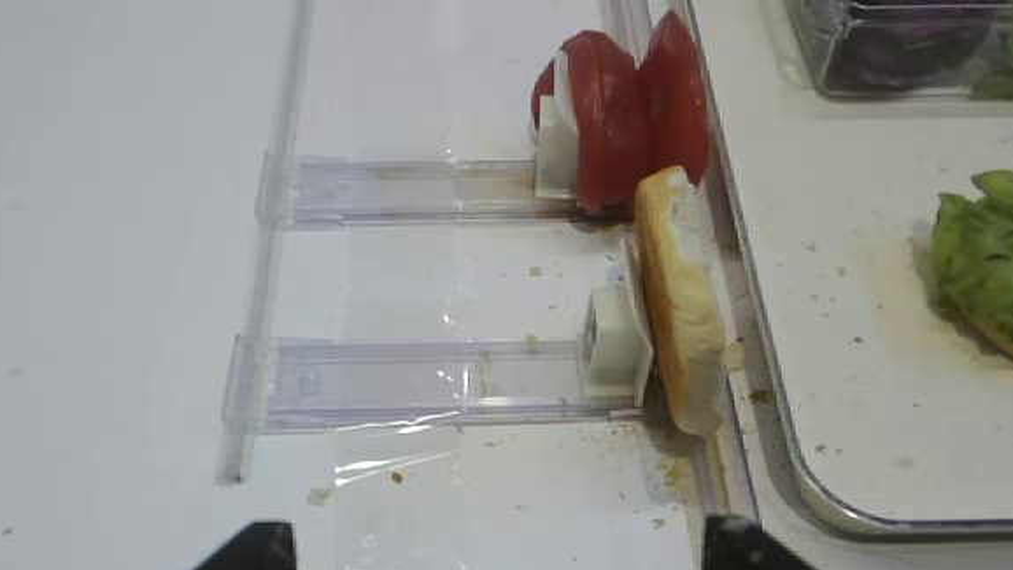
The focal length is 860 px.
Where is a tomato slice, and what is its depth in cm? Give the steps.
Position in the image: (673, 92)
Endpoints: (643, 103), (706, 95)
Size in the image = √((706 − 643)² + (103 − 95)²) = 64 px
Physical size ≈ 2.6 cm
Distance from the camera = focal length × physical size ÷ size in the image = 860 × 2.6 ÷ 64 = 34.9 cm
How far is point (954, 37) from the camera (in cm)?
40.5
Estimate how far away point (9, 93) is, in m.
0.420
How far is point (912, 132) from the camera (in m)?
0.406
